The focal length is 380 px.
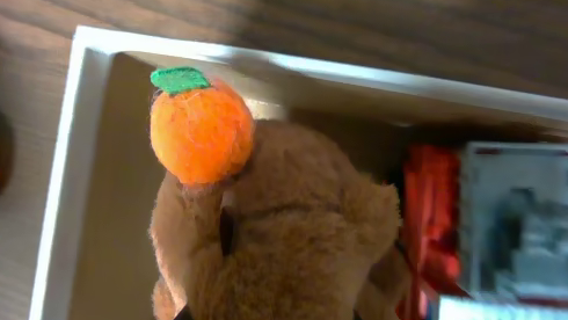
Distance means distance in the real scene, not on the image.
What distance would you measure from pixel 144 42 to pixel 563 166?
11.9 centimetres

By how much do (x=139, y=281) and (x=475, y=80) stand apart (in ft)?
0.572

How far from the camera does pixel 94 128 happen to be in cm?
10.3

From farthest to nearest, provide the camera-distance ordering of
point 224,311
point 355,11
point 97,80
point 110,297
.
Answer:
point 355,11 > point 110,297 > point 97,80 > point 224,311

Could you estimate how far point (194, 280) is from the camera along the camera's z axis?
0.246ft

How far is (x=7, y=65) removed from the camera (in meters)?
0.210

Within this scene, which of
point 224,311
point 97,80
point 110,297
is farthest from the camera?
point 110,297

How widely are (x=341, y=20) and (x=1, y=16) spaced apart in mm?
193

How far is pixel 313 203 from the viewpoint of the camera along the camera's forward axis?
0.081 metres

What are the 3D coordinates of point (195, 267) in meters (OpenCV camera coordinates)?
(-0.018, 0.022, 0.077)

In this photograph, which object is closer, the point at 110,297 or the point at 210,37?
the point at 110,297

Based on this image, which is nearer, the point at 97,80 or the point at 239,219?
the point at 239,219

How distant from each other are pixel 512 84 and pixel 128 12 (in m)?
0.196

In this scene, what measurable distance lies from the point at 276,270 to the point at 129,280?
3.58 inches

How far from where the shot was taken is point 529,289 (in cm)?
10.5

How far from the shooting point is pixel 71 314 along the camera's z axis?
10.8 centimetres

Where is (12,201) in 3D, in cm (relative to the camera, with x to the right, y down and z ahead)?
(-16.1, 2.4, 21.2)

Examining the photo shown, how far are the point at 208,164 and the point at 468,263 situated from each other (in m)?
0.083

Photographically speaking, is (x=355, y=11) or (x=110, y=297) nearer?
(x=110, y=297)

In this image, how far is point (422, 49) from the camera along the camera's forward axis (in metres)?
0.184

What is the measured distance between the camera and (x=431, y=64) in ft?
0.601

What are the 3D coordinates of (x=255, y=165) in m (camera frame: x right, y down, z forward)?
(-0.007, 0.001, 0.085)

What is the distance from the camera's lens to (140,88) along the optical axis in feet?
0.382
